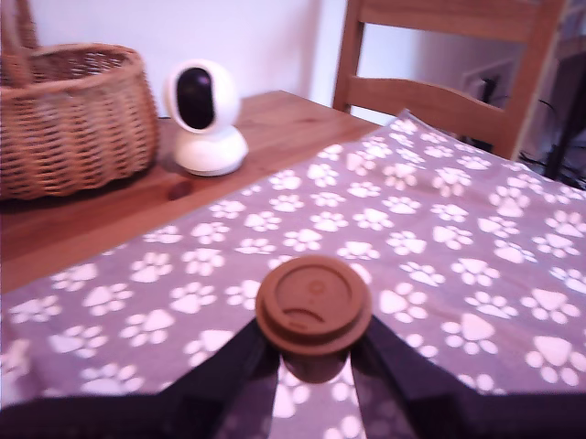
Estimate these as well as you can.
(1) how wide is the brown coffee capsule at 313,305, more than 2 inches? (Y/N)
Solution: N
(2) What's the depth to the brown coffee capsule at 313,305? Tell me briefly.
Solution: About 4.2 inches from the camera.
